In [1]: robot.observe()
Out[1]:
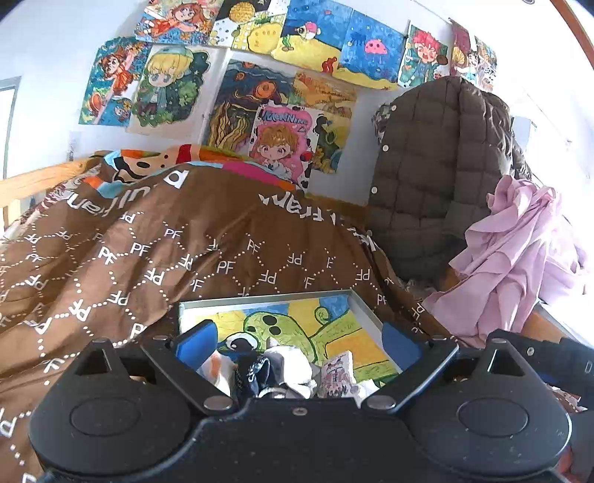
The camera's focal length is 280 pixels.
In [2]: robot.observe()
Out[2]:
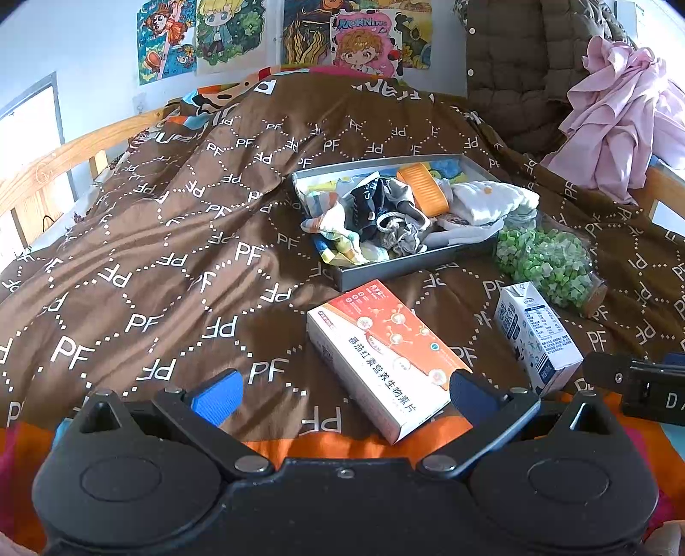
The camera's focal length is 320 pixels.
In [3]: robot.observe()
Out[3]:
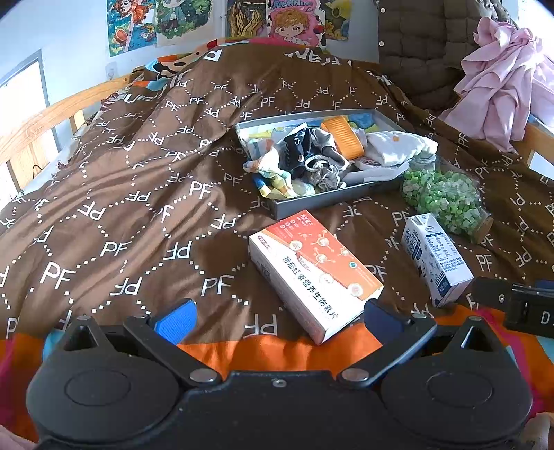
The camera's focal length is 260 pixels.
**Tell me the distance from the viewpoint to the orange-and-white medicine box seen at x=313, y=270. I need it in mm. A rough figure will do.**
Around 252 mm.

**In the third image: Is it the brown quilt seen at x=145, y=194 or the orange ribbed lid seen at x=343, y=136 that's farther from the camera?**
Probably the orange ribbed lid.

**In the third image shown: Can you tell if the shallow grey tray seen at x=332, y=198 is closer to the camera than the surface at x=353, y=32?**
Yep

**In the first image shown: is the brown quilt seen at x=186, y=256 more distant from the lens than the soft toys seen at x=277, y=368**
Yep

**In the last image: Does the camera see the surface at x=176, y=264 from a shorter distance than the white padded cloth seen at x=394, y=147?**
Yep

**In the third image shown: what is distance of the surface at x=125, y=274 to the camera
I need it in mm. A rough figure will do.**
255 mm.

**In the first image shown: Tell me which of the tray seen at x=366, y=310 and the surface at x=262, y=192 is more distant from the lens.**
The surface at x=262, y=192, I'd say.

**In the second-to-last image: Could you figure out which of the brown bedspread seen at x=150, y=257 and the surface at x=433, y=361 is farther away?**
The brown bedspread seen at x=150, y=257, by depth.

